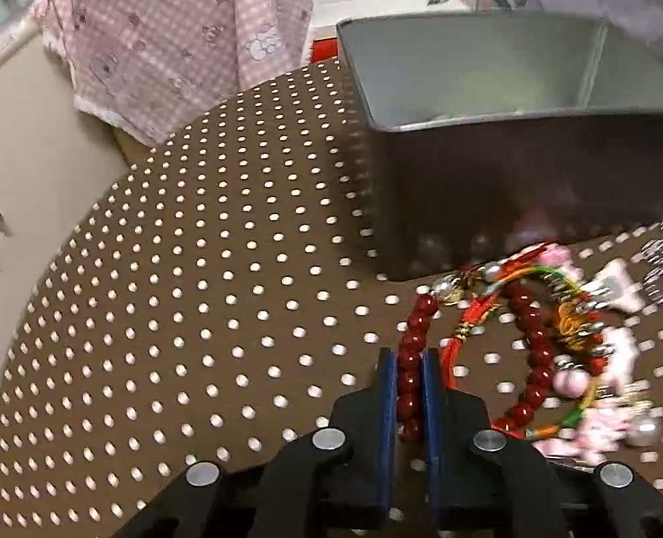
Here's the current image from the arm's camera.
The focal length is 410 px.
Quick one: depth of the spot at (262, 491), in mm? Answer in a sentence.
In camera coordinates, the spot at (262, 491) has a depth of 66 mm.

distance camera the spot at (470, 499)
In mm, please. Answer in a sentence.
From the lens, the spot at (470, 499) is about 61 mm away.

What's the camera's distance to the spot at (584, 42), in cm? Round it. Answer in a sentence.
Looking through the camera, the spot at (584, 42) is about 16 cm away.

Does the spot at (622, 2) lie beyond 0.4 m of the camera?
Yes

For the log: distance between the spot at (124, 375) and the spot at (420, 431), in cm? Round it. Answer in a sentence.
Taking depth into account, the spot at (124, 375) and the spot at (420, 431) are 11 cm apart.

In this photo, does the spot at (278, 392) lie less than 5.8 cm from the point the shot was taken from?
No

